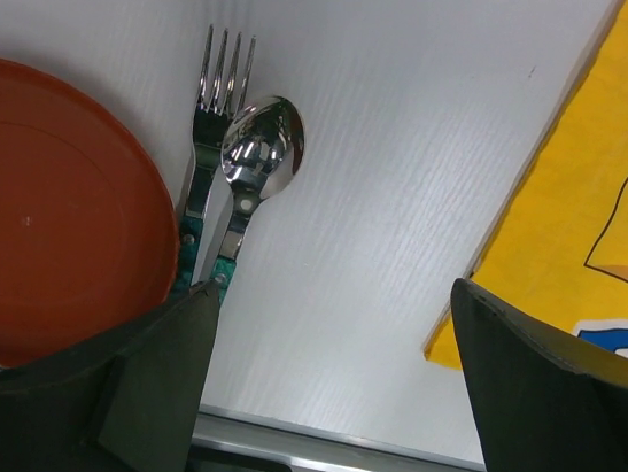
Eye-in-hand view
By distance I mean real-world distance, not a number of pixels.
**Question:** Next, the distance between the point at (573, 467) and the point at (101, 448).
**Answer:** 79 millimeters

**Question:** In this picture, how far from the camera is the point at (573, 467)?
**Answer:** 71 millimeters

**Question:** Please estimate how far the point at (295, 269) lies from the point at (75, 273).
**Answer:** 128 millimeters

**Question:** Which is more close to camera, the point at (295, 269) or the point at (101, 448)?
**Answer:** the point at (101, 448)

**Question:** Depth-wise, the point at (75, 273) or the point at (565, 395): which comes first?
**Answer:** the point at (565, 395)

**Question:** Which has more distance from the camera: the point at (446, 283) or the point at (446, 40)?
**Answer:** the point at (446, 283)

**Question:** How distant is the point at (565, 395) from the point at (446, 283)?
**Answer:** 216 millimeters

